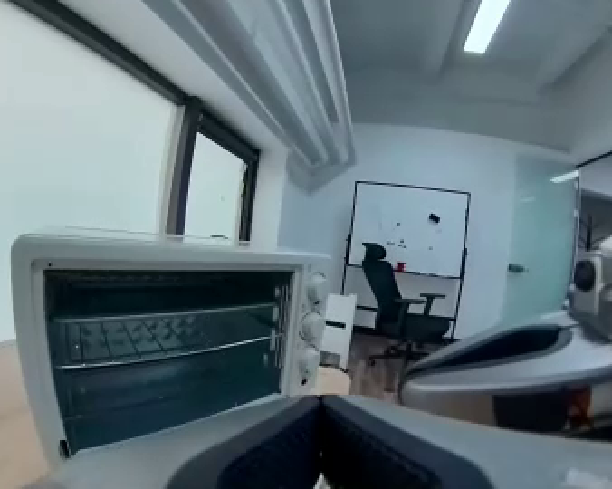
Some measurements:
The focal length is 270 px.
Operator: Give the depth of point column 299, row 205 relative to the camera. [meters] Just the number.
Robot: 2.74
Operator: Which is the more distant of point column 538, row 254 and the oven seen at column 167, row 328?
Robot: point column 538, row 254
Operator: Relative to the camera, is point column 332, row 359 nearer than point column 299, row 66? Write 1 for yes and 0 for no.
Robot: 1
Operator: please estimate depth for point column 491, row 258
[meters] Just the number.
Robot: 2.39
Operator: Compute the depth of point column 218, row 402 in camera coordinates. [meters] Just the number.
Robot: 0.36
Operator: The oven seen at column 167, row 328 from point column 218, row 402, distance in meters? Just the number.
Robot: 0.15
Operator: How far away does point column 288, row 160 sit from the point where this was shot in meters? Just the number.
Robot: 2.28
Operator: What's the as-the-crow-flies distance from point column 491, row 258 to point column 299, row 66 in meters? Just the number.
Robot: 2.39
